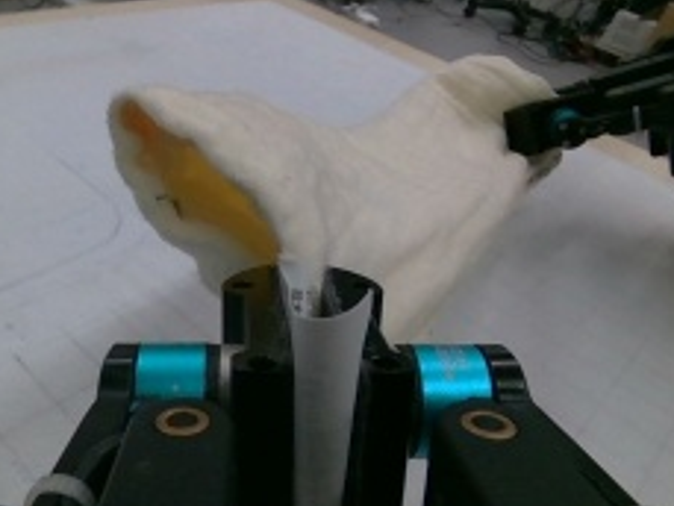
For this image, determine the depth of pixel (584, 216).
Answer: 15.3 inches
Who is nearer to the camera, pixel (80, 333) or pixel (654, 280)?
Answer: Pixel (80, 333)
So how far is pixel (60, 304) from pixel (1, 328)?
Answer: 0.9 inches
Give me the depth of pixel (1, 328).
Answer: 7.9 inches
Report the depth value at pixel (607, 236).
Answer: 14.8 inches
